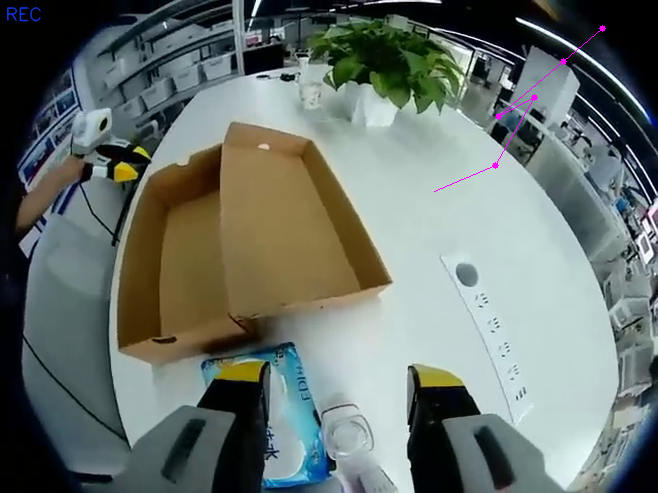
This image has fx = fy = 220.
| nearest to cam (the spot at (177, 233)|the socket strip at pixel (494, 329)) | the socket strip at pixel (494, 329) |
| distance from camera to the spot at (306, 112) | 51.2cm |
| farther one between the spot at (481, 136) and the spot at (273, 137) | the spot at (481, 136) |
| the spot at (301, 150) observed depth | 35.6cm |
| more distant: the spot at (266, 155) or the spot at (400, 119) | the spot at (400, 119) |
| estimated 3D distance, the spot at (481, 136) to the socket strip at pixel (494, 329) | 73.1cm |
